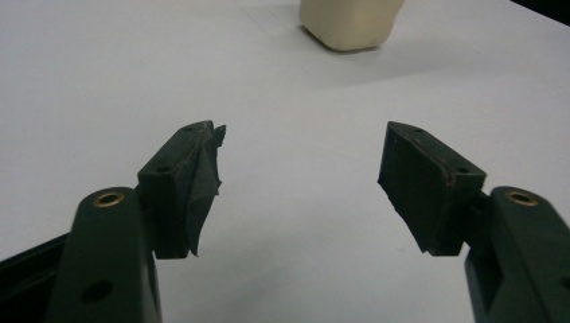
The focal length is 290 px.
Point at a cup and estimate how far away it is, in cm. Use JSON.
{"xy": [350, 23], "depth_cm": 26.8}
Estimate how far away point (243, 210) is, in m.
0.156
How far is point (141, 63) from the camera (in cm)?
23.4
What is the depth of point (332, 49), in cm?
30.1
